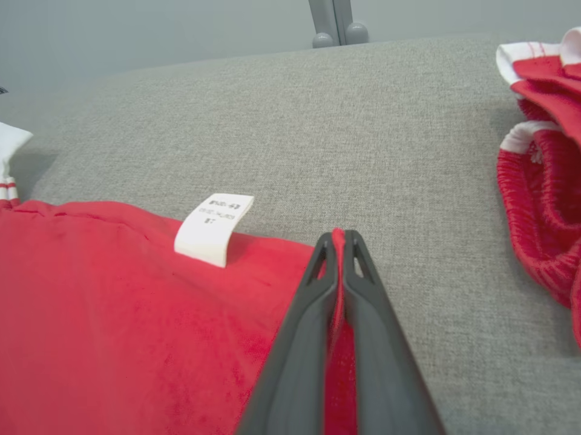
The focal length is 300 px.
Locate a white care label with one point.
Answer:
[211,229]

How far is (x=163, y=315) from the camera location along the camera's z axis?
140 millimetres

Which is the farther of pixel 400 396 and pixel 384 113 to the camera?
pixel 384 113

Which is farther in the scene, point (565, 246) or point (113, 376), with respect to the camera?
point (113, 376)

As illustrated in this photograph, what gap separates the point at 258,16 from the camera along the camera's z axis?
20.86 inches

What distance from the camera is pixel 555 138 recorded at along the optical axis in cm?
10.1

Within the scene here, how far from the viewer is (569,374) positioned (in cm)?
8.8

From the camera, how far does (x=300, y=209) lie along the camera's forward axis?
0.157 m

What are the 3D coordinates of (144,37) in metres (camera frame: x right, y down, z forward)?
(-0.293, -0.366, 0.630)

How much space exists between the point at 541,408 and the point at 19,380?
0.697 ft

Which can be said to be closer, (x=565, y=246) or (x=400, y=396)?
(x=400, y=396)

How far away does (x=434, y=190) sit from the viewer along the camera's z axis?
140mm

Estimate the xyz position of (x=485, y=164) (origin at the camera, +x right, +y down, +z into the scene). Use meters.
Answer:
(0.099, -0.027, 0.139)

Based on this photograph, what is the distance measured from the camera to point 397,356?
0.191 ft

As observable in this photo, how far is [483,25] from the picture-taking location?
43.9cm

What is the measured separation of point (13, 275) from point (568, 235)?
0.887ft

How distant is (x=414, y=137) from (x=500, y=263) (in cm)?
8.3

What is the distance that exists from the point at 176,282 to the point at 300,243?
62 millimetres
